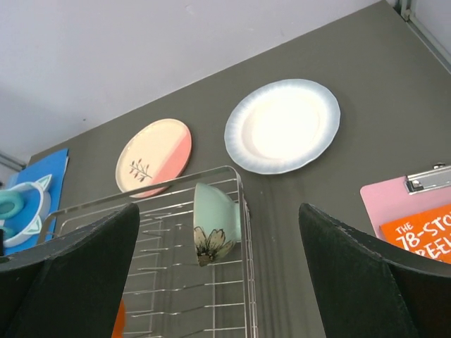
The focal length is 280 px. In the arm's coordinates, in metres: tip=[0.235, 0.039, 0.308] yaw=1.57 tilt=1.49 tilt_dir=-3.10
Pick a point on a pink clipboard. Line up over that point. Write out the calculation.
Pink clipboard: at (416, 211)
Where the gripper would land: (312, 299)
Gap right in the image ≈ 0.157 m
Gap up in the image ≈ 0.097 m
Image right, in the arm's axes = (cos(yaw), sin(yaw)) = (cos(1.57), sin(1.57)) = (0.001, 1.000)
Image up, in the arm's axes = (-sin(yaw), cos(yaw)) = (-1.000, 0.001)
Move = gap right × image right + gap up × image up = 0.157 × (0.001, 1.000) + 0.097 × (-1.000, 0.001) = (-0.097, 0.157) m
Target = tip + move = (0.235, 0.039) + (-0.097, 0.157) = (0.138, 0.196) m
Length of the move = √((-0.097)² + 0.157²) = 0.185 m
Lined up before moving (within 0.02 m)? 0.185 ≥ 0.02, so no
